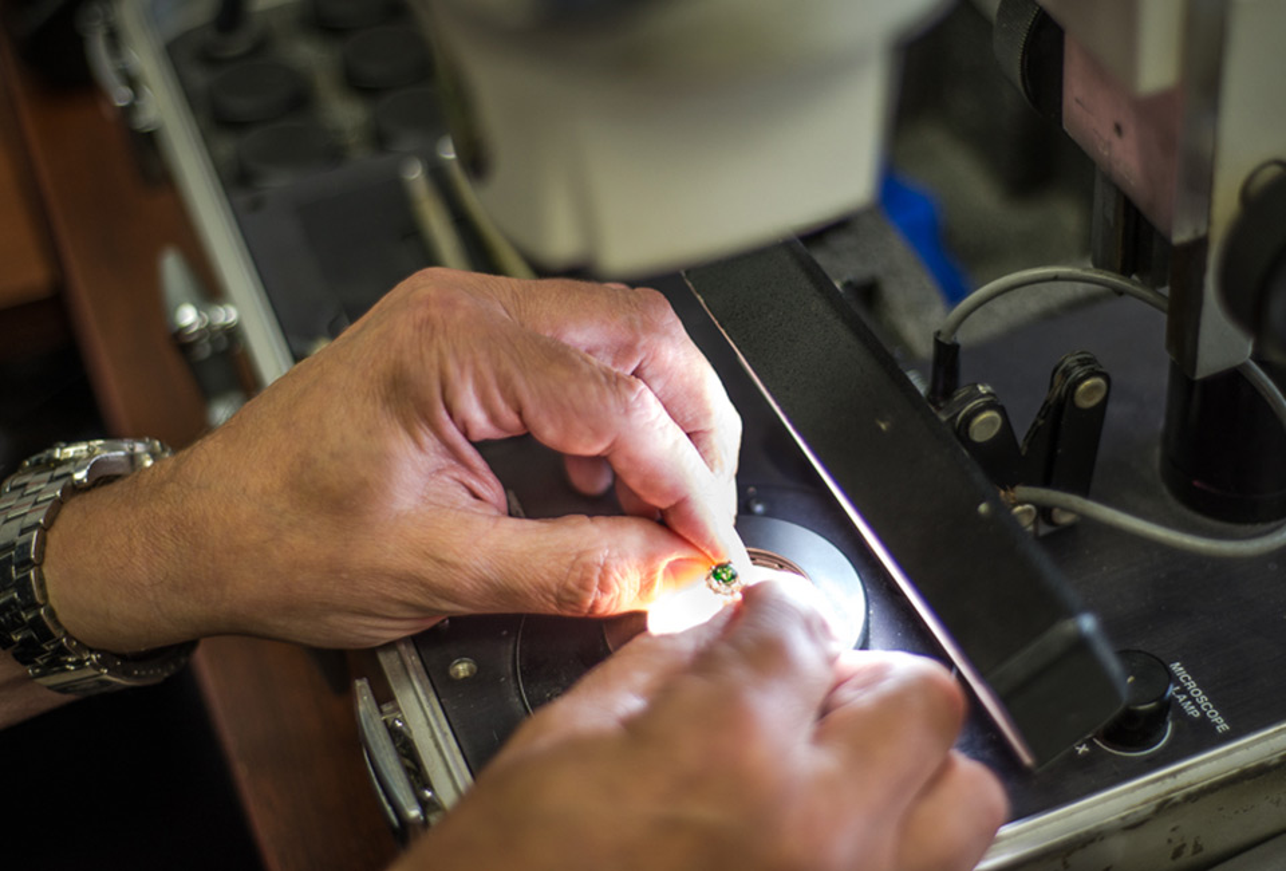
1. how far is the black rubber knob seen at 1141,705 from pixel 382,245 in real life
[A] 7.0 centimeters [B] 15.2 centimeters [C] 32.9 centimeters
C
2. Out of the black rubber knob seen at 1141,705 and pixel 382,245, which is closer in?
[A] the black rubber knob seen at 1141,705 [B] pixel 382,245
A
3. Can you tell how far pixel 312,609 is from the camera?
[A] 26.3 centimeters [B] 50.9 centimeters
B
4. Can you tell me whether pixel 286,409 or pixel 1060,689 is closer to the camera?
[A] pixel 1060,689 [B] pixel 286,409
A
